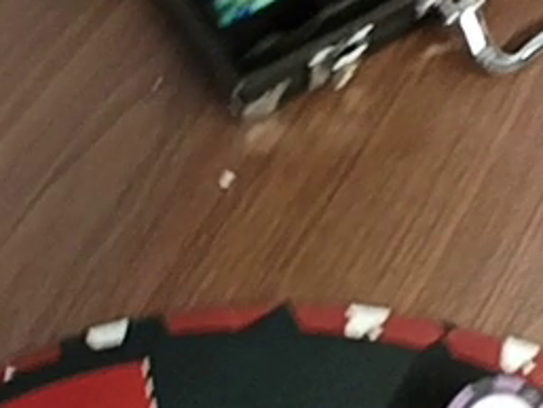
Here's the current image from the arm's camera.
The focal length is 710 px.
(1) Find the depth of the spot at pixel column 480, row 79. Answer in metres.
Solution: Close to 0.294 metres.
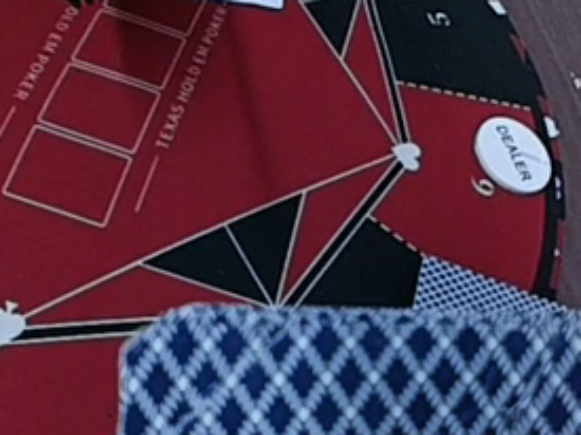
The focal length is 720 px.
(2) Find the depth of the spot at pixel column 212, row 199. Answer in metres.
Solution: Close to 0.305 metres.
